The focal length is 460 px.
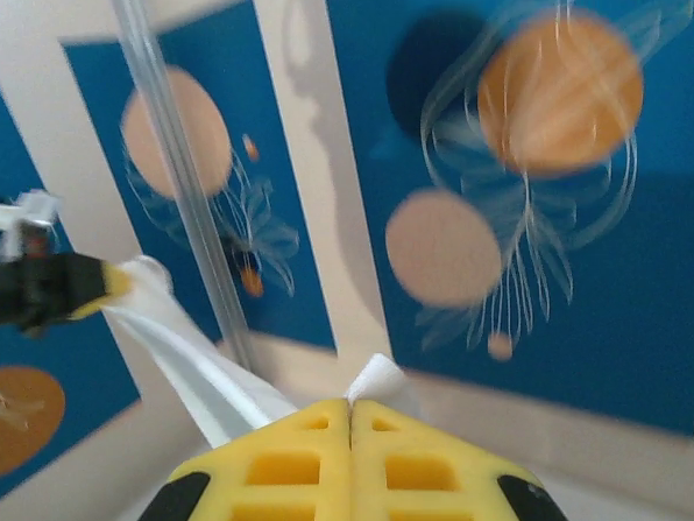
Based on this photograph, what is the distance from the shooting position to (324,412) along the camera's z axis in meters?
0.084

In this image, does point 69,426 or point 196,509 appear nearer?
point 196,509

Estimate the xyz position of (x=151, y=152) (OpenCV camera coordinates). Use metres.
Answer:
(-0.358, -0.199, 0.835)

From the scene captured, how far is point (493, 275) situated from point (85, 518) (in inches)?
31.03

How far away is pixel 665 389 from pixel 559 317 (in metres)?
0.140

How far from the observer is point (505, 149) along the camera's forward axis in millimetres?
527

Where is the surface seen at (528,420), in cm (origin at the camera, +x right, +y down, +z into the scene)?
(26.6, 23.4, 66.8)

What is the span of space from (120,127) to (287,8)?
1.221 feet

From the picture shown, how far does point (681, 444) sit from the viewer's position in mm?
549

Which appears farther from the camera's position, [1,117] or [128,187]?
[128,187]

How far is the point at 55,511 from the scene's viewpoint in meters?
0.738

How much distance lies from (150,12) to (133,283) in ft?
1.798

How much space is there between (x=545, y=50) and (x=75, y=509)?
3.162 ft

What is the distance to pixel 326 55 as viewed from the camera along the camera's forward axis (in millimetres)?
610

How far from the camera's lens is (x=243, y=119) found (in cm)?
74.6

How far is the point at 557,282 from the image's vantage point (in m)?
0.555

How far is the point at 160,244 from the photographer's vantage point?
2.833 feet

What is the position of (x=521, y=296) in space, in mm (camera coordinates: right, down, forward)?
(225, 47, 592)

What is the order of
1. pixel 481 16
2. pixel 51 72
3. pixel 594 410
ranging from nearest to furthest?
pixel 481 16, pixel 594 410, pixel 51 72

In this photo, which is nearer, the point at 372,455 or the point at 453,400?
the point at 372,455

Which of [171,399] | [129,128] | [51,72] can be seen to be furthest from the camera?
[171,399]

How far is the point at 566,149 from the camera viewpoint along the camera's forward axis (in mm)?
489

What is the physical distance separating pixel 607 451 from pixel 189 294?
760mm
